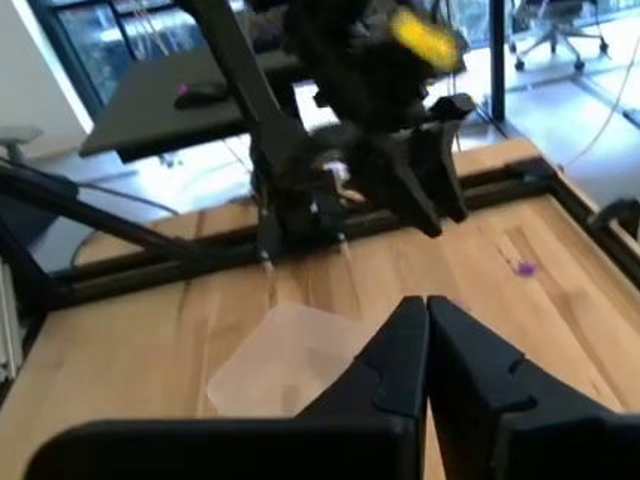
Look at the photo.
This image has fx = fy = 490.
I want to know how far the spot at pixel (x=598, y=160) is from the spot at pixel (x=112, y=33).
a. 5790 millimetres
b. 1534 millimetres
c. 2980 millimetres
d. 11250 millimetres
c.
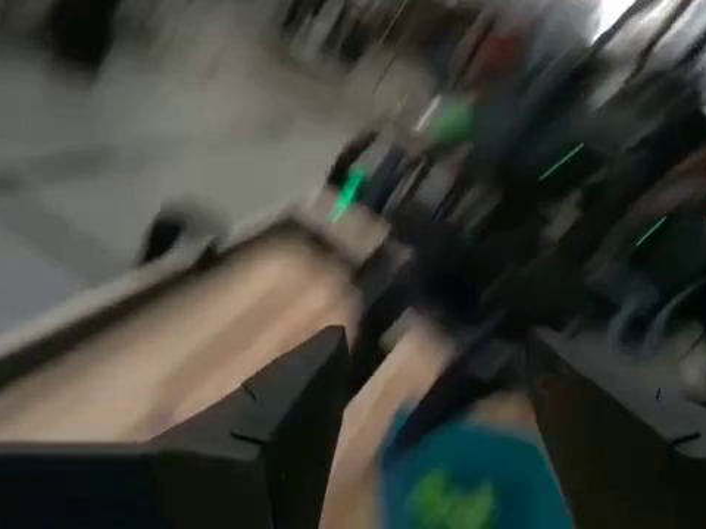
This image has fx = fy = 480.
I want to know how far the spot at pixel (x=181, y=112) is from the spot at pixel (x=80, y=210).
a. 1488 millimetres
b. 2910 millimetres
a.
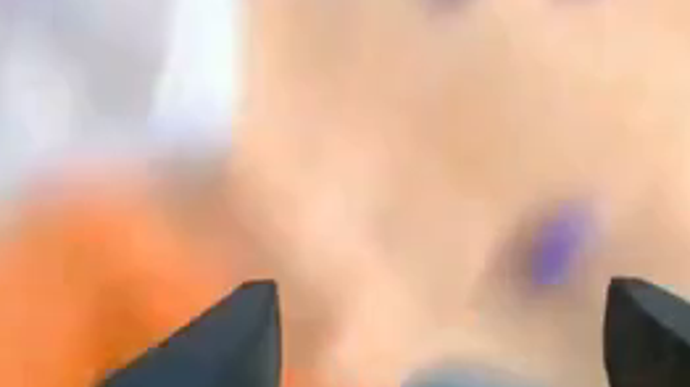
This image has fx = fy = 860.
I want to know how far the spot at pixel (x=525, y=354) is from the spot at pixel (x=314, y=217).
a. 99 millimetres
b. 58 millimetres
a.
